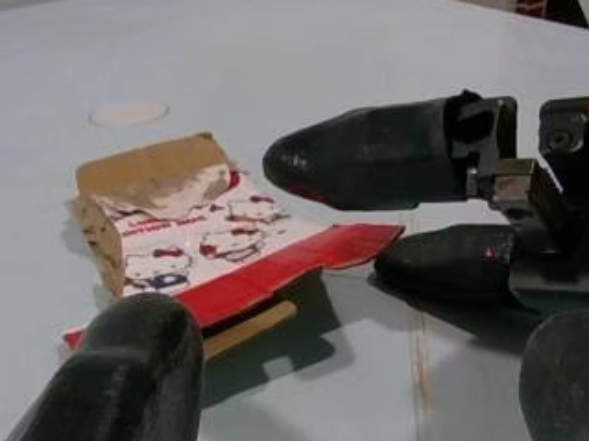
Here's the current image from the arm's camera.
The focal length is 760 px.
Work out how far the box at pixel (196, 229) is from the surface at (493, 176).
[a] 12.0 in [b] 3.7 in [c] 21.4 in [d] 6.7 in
d
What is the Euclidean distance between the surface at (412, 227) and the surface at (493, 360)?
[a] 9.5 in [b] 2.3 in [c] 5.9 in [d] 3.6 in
d
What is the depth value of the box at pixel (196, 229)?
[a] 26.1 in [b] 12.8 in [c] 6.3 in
b
